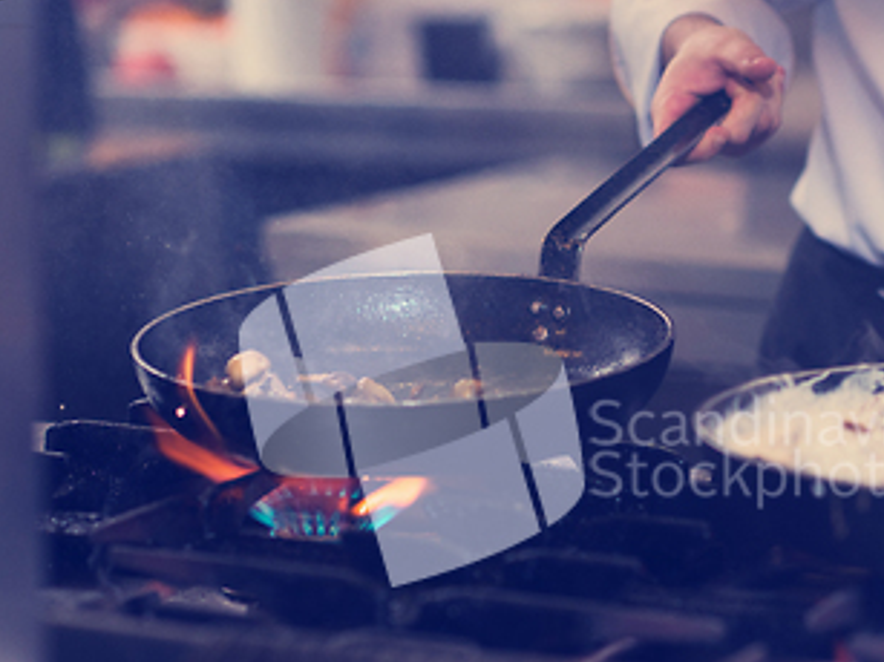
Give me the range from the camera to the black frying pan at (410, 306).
1.20 m
